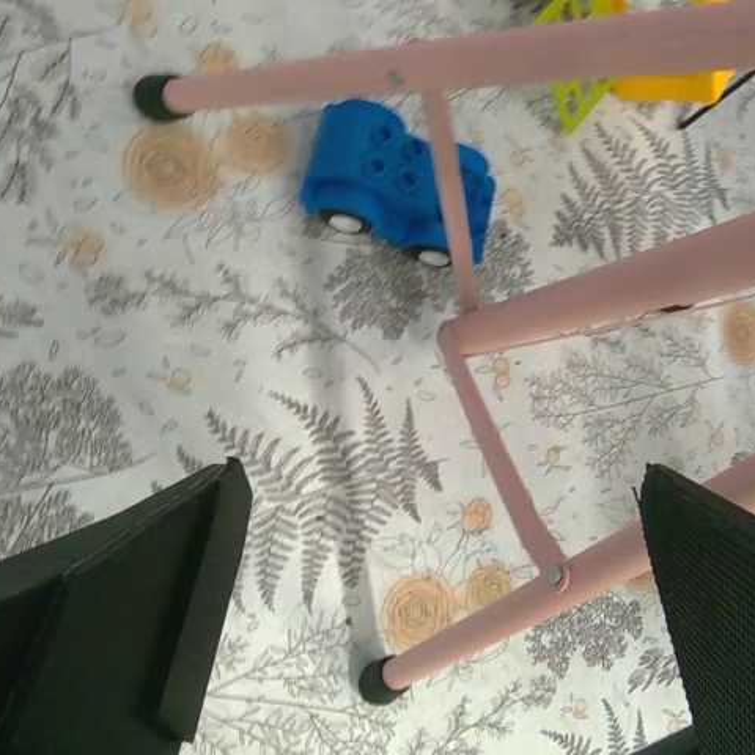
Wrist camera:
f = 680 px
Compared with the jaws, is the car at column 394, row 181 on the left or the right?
left
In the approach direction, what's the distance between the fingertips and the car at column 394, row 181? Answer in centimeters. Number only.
18.5
